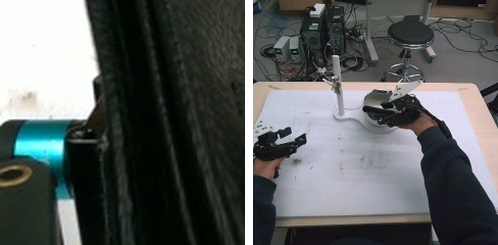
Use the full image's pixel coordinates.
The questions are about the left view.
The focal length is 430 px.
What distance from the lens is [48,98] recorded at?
26.3 centimetres

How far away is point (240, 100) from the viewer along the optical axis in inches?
3.67

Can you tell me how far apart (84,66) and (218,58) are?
186mm

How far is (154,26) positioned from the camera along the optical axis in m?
0.091

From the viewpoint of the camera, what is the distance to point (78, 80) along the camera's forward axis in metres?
0.269

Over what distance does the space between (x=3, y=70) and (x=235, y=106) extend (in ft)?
0.681

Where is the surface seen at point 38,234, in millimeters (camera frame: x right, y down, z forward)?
(-12, 16, 66)

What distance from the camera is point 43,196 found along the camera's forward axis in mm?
74

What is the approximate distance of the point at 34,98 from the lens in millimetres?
264

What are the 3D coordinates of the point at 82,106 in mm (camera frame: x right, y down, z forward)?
(-21, -9, 260)

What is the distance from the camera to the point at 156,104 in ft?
0.284

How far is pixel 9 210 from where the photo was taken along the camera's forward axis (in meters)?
0.071

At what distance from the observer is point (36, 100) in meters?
0.263

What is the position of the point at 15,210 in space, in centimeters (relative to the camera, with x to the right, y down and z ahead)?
(-1.6, 1.3, 7.1)
